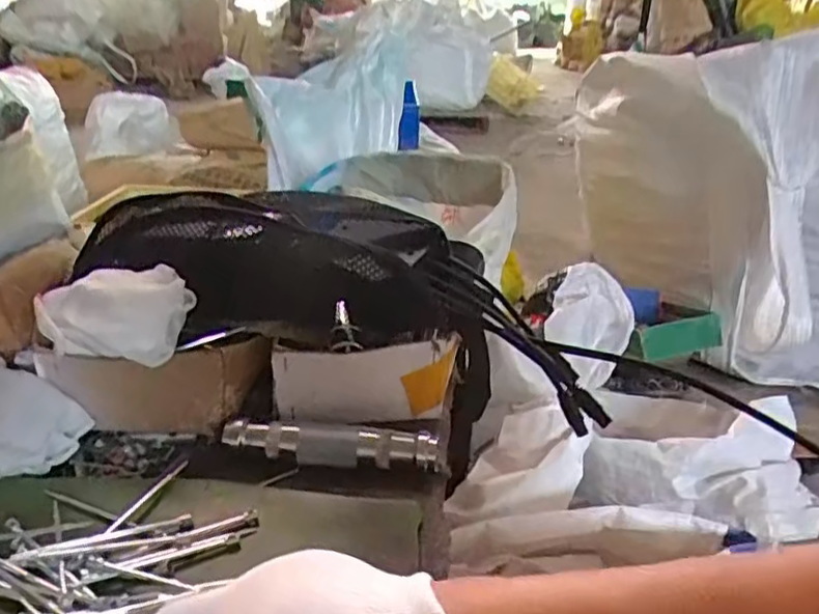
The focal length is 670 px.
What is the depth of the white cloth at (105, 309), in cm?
45.0
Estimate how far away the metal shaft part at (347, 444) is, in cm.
44.2
